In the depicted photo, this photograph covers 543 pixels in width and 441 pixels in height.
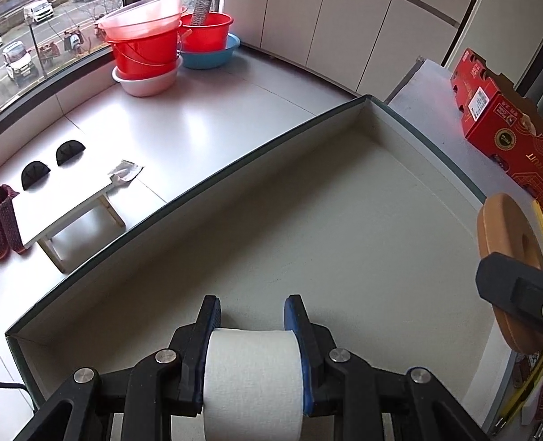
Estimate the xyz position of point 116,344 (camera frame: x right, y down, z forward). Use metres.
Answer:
(-0.074, 0.059, 0.108)

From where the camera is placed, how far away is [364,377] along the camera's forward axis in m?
0.07

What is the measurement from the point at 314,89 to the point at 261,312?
4.365ft

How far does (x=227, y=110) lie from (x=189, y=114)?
15.5cm

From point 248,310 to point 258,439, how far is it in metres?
0.07

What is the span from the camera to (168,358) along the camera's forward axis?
71mm

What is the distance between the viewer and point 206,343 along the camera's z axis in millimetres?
83

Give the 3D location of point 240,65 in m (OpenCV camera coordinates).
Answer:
(-0.150, -0.821, 1.285)

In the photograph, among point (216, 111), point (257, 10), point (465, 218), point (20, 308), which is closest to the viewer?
point (465, 218)

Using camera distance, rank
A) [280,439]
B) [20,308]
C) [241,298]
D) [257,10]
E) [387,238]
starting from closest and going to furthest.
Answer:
[280,439] < [241,298] < [387,238] < [20,308] < [257,10]

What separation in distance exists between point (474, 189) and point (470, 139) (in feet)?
0.56

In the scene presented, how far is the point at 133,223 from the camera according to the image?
0.73 meters

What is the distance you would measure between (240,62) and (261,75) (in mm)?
175

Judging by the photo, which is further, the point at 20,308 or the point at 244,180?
the point at 20,308

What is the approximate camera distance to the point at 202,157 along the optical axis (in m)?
0.91

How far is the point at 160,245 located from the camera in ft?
0.41

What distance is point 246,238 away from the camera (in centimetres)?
15.1

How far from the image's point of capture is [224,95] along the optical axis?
1.12m

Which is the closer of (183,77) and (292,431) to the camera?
(292,431)

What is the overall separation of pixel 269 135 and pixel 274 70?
547mm

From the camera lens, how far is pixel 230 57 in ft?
4.17

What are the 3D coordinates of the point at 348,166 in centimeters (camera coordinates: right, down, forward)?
(5.8, -4.0, 19.8)

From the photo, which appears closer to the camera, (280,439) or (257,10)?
(280,439)
